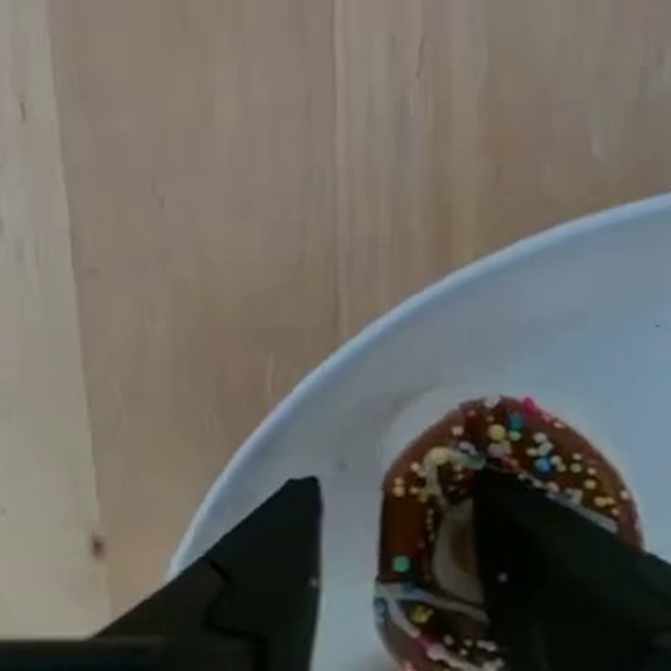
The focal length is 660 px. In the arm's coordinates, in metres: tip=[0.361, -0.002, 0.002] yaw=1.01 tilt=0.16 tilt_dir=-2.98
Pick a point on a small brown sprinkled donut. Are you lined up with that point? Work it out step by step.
Small brown sprinkled donut: pixel (412, 537)
Where the gripper would land: (391, 489)
Offset right in the picture ≈ 0.004 m
Offset up in the picture ≈ -0.004 m
Picture right, in the arm's axes = (cos(yaw), sin(yaw)) = (cos(1.01), sin(1.01)) = (0.532, 0.847)
Picture up, in the arm's axes = (-sin(yaw), cos(yaw)) = (-0.847, 0.532)
Move = offset right × picture right + offset up × picture up = 0.004 × (0.532, 0.847) + (-0.004) × (-0.847, 0.532) = (0.006, 0.001) m
Goal = tip + move = (0.361, -0.002) + (0.006, 0.001) = (0.367, -0.001) m
Distance to move = √(0.006² + 0.001²) = 0.006 m
Lined up (within 0.02 m)? 0.006 < 0.02, so yes
